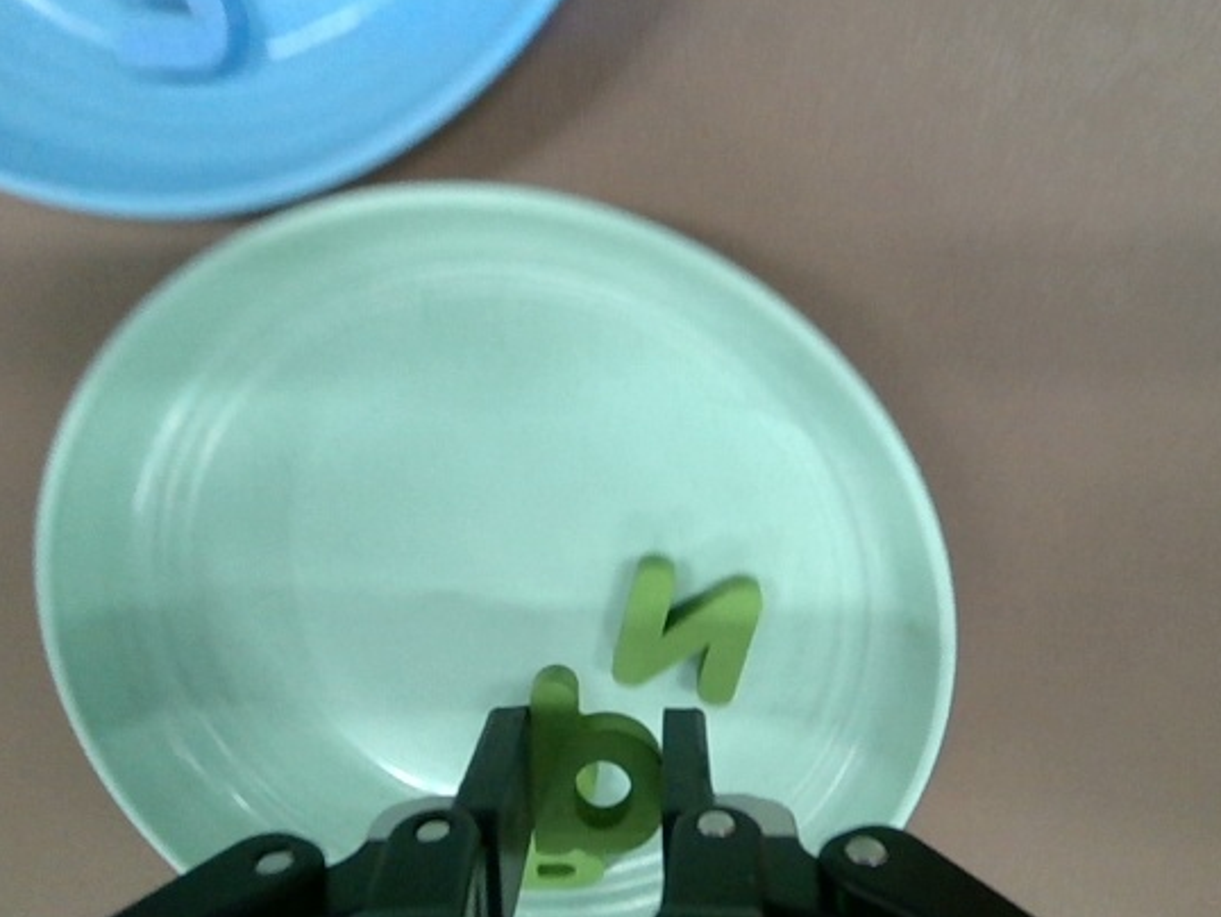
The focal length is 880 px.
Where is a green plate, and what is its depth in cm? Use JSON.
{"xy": [368, 468], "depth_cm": 20.2}
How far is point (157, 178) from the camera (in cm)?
16.9
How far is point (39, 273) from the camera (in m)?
0.20
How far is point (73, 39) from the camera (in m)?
0.18
